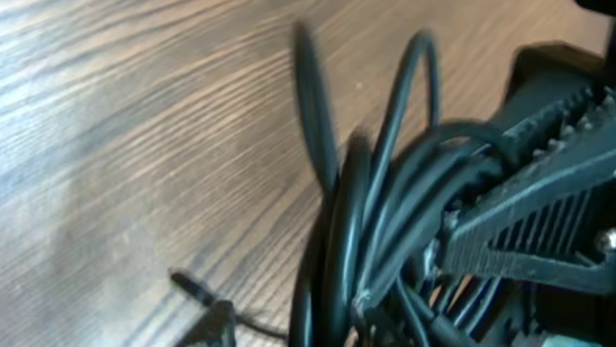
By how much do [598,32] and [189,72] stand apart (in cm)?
52.1

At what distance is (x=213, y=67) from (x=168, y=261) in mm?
114

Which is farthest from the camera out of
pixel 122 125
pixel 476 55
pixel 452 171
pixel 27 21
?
pixel 476 55

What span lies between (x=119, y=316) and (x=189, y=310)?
0.128ft

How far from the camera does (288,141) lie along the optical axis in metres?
0.331

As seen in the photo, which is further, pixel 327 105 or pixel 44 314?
pixel 327 105

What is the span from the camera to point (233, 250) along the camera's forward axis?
12.05 inches

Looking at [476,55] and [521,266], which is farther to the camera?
[476,55]

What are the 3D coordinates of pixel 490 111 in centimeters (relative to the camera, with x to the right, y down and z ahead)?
(16.7, -5.7, 46.6)

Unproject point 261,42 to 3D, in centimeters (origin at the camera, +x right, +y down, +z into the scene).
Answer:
(-2.9, -8.3, 32.0)

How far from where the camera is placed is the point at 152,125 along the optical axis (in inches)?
10.89

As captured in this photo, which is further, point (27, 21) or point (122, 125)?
point (122, 125)

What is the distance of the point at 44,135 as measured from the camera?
0.802 ft

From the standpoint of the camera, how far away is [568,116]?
15.8 cm

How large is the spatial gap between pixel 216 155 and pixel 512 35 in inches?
13.38

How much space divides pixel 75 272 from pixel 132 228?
0.112 ft

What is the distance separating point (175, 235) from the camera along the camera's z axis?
0.284 metres

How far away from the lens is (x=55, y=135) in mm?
247

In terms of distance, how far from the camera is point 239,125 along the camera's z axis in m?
0.310

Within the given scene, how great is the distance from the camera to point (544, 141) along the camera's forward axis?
15.4 centimetres

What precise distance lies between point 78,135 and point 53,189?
0.097 ft

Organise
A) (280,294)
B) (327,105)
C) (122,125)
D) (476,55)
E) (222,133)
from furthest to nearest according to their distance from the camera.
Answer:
(476,55) → (327,105) → (280,294) → (222,133) → (122,125)

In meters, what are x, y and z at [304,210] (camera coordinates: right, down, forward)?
(-0.003, 0.024, 0.338)
